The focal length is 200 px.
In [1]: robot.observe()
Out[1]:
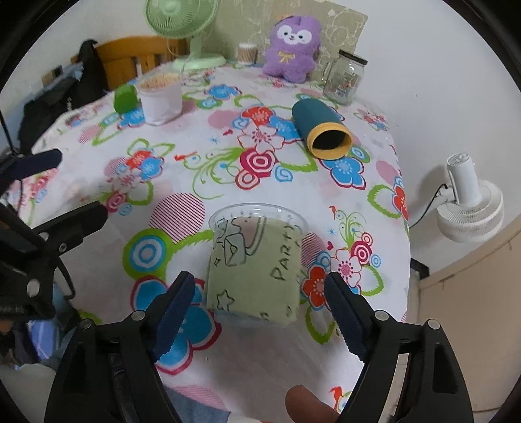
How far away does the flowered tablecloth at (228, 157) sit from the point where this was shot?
Roughly 247mm
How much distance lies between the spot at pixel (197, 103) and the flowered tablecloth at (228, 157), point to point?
Roughly 168mm
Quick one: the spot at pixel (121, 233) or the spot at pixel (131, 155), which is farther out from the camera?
The spot at pixel (131, 155)
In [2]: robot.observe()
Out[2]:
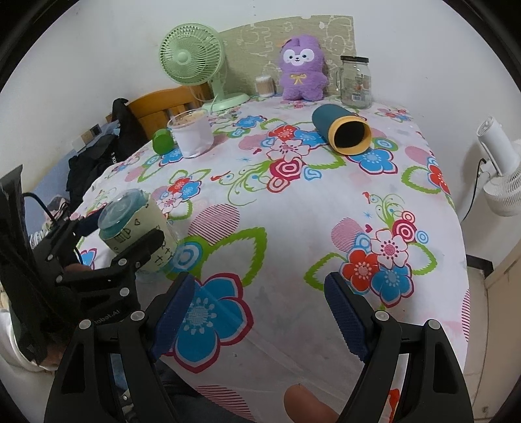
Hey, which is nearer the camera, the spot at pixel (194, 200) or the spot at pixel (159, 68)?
The spot at pixel (194, 200)
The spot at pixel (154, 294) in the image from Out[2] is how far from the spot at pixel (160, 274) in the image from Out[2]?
Roughly 23mm
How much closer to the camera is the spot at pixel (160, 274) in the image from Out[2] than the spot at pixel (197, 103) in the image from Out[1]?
130mm
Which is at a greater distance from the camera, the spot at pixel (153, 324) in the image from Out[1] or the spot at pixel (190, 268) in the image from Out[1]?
The spot at pixel (190, 268) in the image from Out[1]
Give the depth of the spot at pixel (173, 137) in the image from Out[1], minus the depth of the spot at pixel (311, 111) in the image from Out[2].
-155mm
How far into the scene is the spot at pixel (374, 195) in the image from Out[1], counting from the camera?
Roughly 254mm
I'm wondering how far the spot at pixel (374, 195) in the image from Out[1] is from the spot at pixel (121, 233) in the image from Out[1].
Roughly 323mm
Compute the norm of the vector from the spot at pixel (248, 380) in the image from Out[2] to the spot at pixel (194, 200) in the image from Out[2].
Roughly 215mm
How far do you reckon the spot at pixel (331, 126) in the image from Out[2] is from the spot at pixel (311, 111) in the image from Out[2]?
Roughly 221mm
